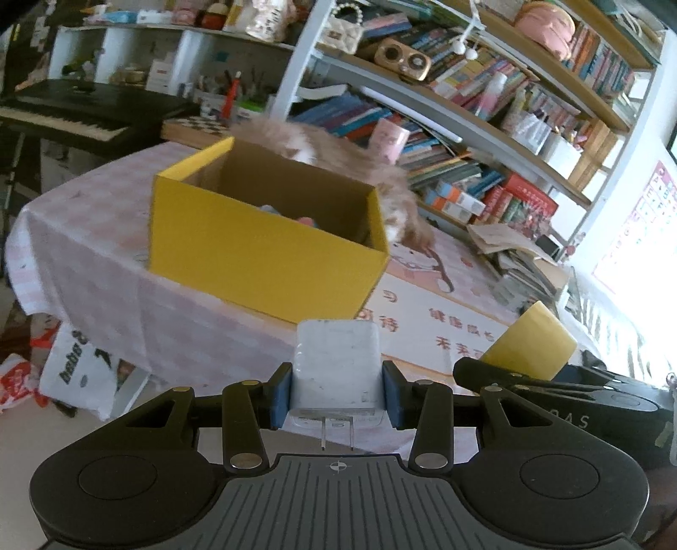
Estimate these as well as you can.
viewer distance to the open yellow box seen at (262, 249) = 28.7 centimeters
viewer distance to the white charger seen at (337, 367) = 13.3 centimeters
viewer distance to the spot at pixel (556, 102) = 65.2 centimeters
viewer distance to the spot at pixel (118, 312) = 34.2 centimeters
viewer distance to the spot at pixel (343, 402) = 12.1 centimeters
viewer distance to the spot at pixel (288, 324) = 33.9 centimeters
